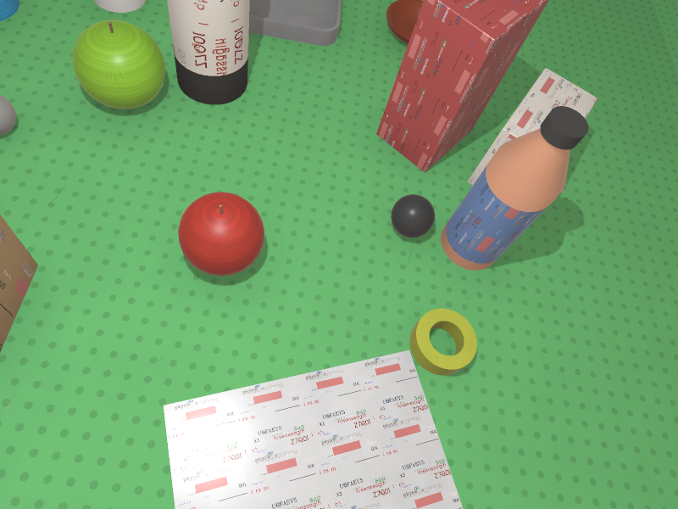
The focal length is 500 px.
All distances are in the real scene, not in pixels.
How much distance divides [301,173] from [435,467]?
0.997 feet

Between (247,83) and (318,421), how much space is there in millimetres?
375

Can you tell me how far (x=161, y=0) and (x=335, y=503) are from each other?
1.916ft

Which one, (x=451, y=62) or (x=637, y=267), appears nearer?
(x=451, y=62)

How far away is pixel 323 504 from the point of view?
0.375 m

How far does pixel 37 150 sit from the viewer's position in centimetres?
47.5

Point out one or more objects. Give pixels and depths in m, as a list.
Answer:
- ball [413,215]: 0.470 m
- bottle [513,190]: 0.393 m

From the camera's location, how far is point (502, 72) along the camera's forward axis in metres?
0.502

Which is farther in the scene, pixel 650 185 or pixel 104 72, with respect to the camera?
pixel 650 185

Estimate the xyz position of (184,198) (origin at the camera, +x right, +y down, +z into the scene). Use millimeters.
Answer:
(-148, -53, 479)

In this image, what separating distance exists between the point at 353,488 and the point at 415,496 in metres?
0.049

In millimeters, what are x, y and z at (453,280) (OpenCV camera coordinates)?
(112, 25, 490)

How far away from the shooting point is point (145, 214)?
1.521 ft

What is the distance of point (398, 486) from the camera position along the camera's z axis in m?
0.390

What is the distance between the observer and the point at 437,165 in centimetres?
55.8

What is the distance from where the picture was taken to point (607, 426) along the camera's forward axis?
17.55 inches

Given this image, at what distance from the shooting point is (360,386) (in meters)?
0.423

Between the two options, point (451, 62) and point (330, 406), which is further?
point (451, 62)
